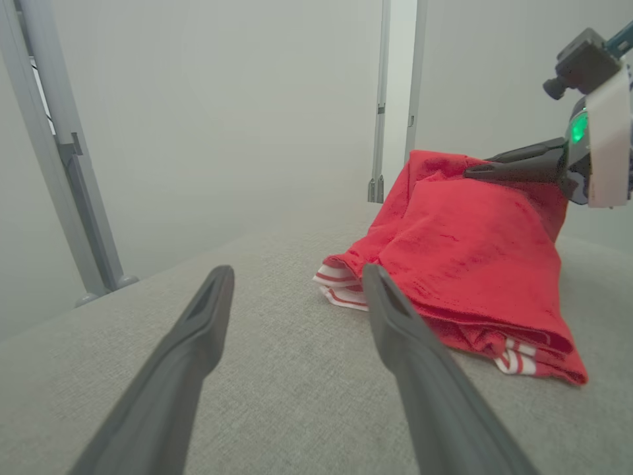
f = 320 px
Q: Camera-to-garment at (474, 264) range? Use cm. Round it. Answer in JSON.
A: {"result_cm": 24}
Q: Where along the depth axis is point (111, 97), counting from the camera? Use cm. Round it. Answer in JSON.
A: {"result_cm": 51}
Q: Which is further off, point (381, 95) or point (597, 441)? Answer in JSON.
A: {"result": "point (381, 95)"}
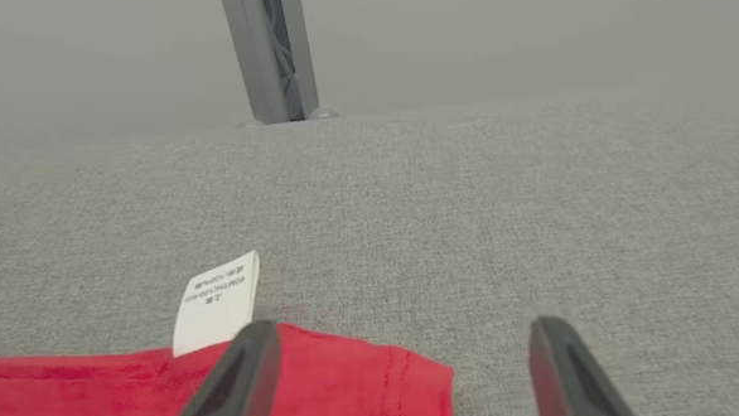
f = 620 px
Q: Camera-to-label at (218, 299) range? Use cm. Round it. Answer in JSON.
A: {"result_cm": 18}
Q: Where along the depth axis is point (503, 371), counting from the camera? Use cm. Round it. Answer in JSON.
A: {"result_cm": 18}
Q: Which is further off, point (690, 351) or point (15, 62)? Answer in JSON.
A: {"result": "point (15, 62)"}
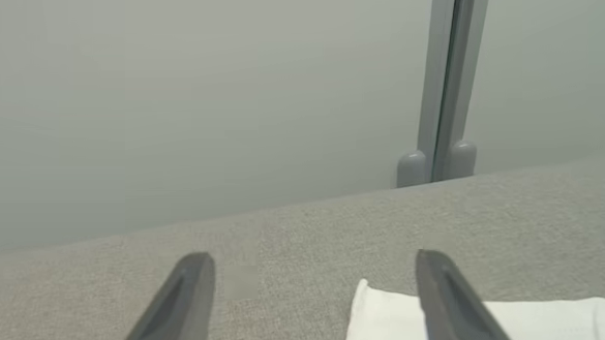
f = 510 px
Q: Camera-to-point (306, 338) range? Use cm. Round it. Answer in JSON.
A: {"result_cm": 23}
Q: Where along the depth axis is the upright post at (457, 11), counting from the camera? Use cm. Round it. Answer in JSON.
A: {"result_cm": 61}
Q: Which is further off, point (191, 276) or point (580, 6)? Answer in JSON.
A: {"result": "point (580, 6)"}
